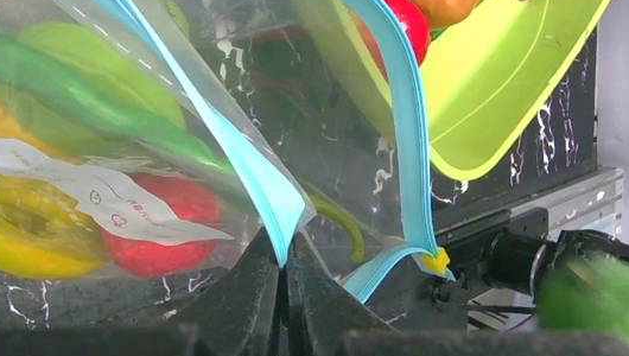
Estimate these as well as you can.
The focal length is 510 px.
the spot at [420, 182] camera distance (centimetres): 20.7
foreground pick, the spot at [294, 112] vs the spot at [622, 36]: spot at [294, 112]
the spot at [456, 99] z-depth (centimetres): 49.9
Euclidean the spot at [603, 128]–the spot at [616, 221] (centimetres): 13.6
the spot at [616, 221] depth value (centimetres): 75.7
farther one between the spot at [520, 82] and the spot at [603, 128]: spot at [603, 128]
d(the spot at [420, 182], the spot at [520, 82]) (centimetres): 33.1
